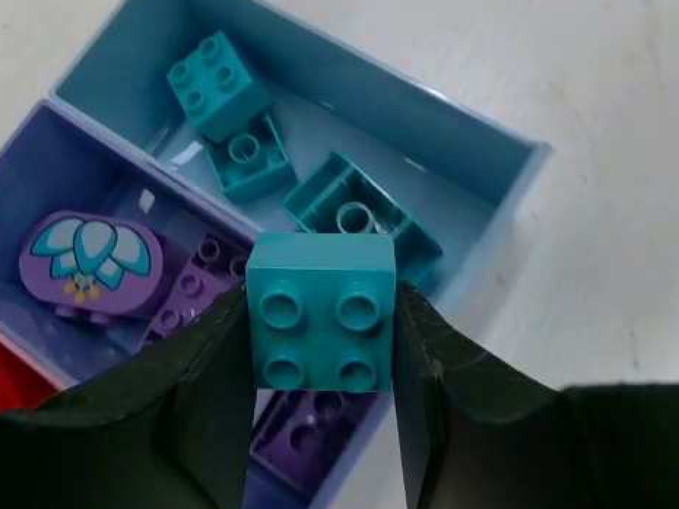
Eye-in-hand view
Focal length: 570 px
So which is further, point (317, 508) or point (285, 484)? Tell me briefly. Answer: Point (285, 484), I'd say.
Which is nearer to us in this shot, point (323, 311) or point (136, 327)? Tell me briefly. Answer: Point (323, 311), it seems.
From where this photo was taken, how far away is point (630, 334)? Tell me briefly. Answer: 0.236 metres from the camera.
